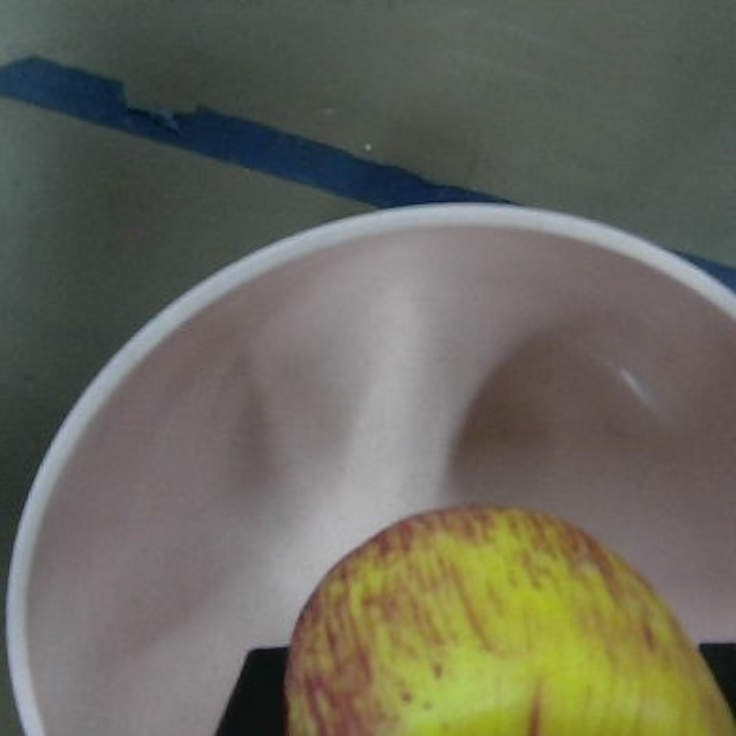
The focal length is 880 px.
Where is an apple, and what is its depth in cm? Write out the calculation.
Pixel: (487, 668)
Edge pixels: (288, 663), (704, 663)
Size in pixels = 704 − 288 = 416 px
Physical size ≈ 6.7 cm
Depth = focal length × physical size ÷ size in pixels = 880 × 6.7 ÷ 416 = 14.2 cm
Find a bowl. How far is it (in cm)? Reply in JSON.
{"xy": [386, 366], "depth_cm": 19.6}
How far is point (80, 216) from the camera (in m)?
0.19
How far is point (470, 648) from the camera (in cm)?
13.5
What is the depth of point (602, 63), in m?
0.19
